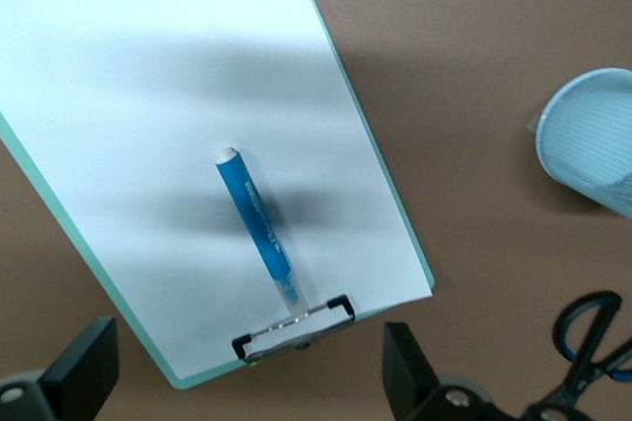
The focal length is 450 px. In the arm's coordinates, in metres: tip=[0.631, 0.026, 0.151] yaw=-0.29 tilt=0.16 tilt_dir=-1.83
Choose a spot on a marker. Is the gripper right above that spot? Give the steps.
Marker: pixel (255, 226)
Spot straight below the gripper: (265, 194)
Offset right in the image ≈ -0.006 m
Offset up in the image ≈ -0.018 m
Image right, in the arm's axes = (cos(yaw), sin(yaw)) = (cos(-0.29), sin(-0.29)) = (0.958, -0.286)
Image up, in the arm's axes = (-sin(yaw), cos(yaw)) = (0.286, 0.958)
Move = offset right * image right + offset up * image up = -0.006 * (0.958, -0.286) + (-0.018) * (0.286, 0.958) = (-0.011, -0.016) m
Target = tip + move = (0.631, 0.026) + (-0.011, -0.016) = (0.620, 0.010) m
Length of the move = sqrt((-0.011)^2 + (-0.016)^2) = 0.019 m
Lined up (within 0.02 m)? 0.019 < 0.02, so yes
